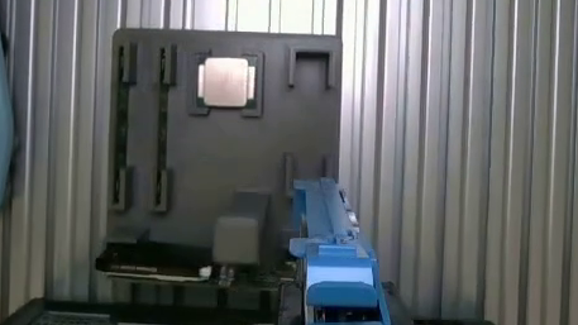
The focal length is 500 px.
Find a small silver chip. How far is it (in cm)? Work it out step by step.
Pixel: (227, 79)
Edges: (199, 82), (254, 82)
Size in pixels = 254 - 199 = 55 px
True size: about 4.8 cm
Depth = focal length * true size / size in pixels = 500 * 4.8 / 55 = 43.6 cm
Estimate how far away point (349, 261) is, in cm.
11.8
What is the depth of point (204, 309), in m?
0.45
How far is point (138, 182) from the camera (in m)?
0.44
